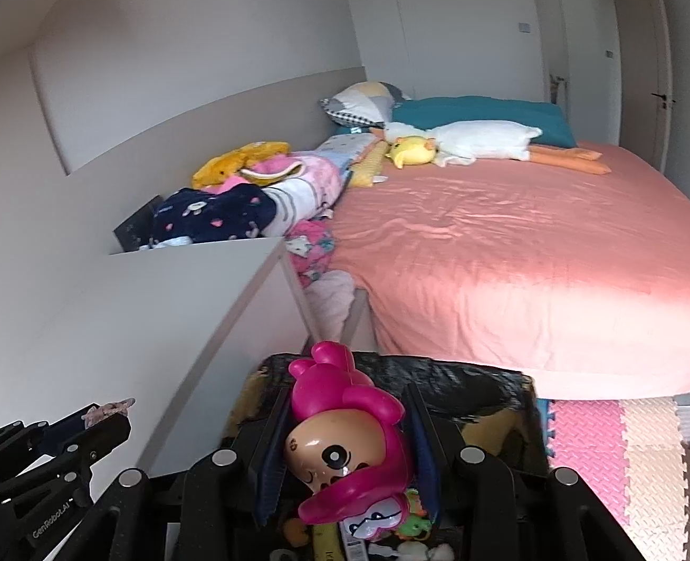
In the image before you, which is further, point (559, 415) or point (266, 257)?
point (559, 415)

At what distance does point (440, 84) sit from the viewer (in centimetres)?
229.3

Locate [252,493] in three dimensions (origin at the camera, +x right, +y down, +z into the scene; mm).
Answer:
(-22, 49, 61)

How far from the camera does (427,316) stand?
0.792 meters

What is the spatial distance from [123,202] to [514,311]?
3.226ft

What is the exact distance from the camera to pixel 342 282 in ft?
2.579

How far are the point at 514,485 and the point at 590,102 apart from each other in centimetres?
430.9

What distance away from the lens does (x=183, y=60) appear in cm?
72.8

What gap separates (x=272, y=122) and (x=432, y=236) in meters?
0.834

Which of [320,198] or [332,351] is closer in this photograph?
[332,351]

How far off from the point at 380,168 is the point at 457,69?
170.3 cm

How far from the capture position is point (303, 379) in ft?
0.325

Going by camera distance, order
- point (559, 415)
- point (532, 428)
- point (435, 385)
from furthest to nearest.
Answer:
1. point (559, 415)
2. point (435, 385)
3. point (532, 428)

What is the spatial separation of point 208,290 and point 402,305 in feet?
1.756

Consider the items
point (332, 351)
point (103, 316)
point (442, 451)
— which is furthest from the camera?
point (103, 316)

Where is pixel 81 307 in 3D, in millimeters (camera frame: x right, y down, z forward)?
(-472, 33, 434)

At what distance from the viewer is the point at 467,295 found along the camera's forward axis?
0.738 meters

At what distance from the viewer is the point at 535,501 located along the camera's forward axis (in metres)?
0.054

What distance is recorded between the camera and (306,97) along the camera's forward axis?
1467 mm

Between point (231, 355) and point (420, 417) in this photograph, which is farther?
point (231, 355)

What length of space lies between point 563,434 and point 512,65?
8.880 ft

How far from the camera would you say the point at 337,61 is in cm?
185.6

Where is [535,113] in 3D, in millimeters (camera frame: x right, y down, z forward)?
(1015, -942, 1361)
